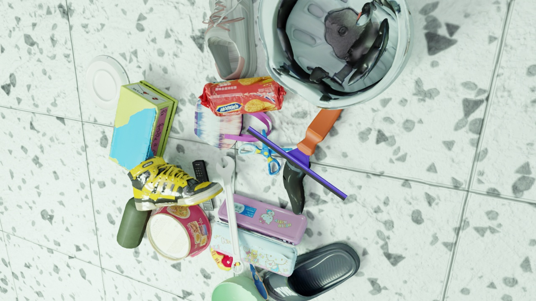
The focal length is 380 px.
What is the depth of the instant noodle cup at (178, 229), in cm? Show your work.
Edge pixels: (146, 232), (211, 232)
Actual size across the line of sight ≈ 17.4 cm
Apparent size = 211 − 146 = 65 px
Distance from the camera = focal length × actual size ÷ apparent size = 380 × 17.4 ÷ 65 = 101.7 cm
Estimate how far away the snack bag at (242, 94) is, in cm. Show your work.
Edge pixels: (200, 100), (285, 91)
Actual size across the line of sight ≈ 17.8 cm
Apparent size = √((285 − 200)² + (100 − 91)²) = 85 px
Distance from the camera = focal length × actual size ÷ apparent size = 380 × 17.8 ÷ 85 = 79.6 cm
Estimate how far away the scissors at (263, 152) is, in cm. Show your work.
Edge pixels: (249, 142), (273, 175)
Actual size across the line of sight ≈ 9.1 cm
Apparent size = √((273 − 249)² + (175 − 142)²) = 41 px
Distance from the camera = focal length × actual size ÷ apparent size = 380 × 9.1 ÷ 41 = 84.3 cm
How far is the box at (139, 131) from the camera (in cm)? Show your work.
Edge pixels: (145, 81), (128, 170)
Actual size across the line of sight ≈ 23.1 cm
Apparent size = √((145 − 128)² + (170 − 81)²) = 91 px
Distance from the camera = focal length × actual size ÷ apparent size = 380 × 23.1 ÷ 91 = 96.5 cm
